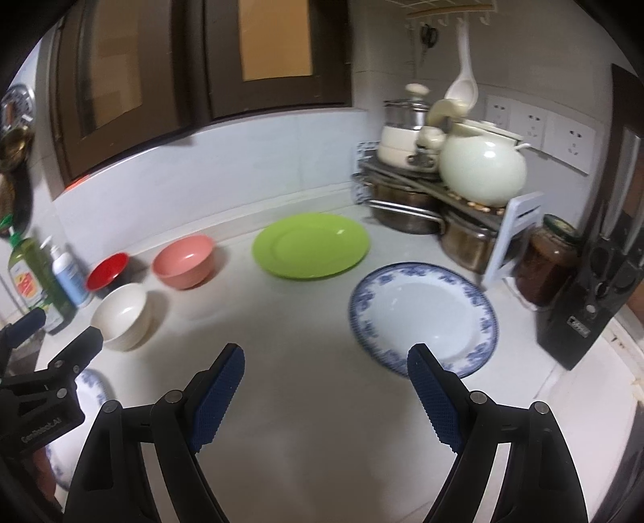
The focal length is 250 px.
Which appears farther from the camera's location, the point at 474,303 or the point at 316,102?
the point at 316,102

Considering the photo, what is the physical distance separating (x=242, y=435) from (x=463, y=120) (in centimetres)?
46.8

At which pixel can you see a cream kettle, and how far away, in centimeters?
[481, 167], 26.1 centimeters

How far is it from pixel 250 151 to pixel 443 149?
0.350 meters

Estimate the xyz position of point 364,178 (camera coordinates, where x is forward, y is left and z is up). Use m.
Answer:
(0.521, -0.086, 0.221)

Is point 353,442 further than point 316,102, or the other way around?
point 316,102

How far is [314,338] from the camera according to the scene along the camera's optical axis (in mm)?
301

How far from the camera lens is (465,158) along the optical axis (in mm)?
273

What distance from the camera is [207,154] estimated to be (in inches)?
15.41

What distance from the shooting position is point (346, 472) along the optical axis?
17.5 centimetres

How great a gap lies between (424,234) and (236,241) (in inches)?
15.33

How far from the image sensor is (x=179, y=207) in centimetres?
42.3

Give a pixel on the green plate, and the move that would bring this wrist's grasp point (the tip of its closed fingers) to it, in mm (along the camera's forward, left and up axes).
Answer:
(310, 246), offset (326, 29, 93)

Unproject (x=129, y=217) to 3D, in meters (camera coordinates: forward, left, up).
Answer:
(0.374, 0.394, 0.118)

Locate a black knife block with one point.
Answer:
(604, 274)

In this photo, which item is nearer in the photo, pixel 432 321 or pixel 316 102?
pixel 432 321

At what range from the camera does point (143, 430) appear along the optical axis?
52 mm

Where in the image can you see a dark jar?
(550, 266)

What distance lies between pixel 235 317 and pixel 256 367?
9.1 centimetres

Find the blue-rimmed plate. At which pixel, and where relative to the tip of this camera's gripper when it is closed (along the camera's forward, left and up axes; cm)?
[423,316], offset (18.6, -13.1, -1.7)

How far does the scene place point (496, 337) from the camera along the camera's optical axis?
26.1 cm

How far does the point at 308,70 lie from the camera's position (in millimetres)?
426
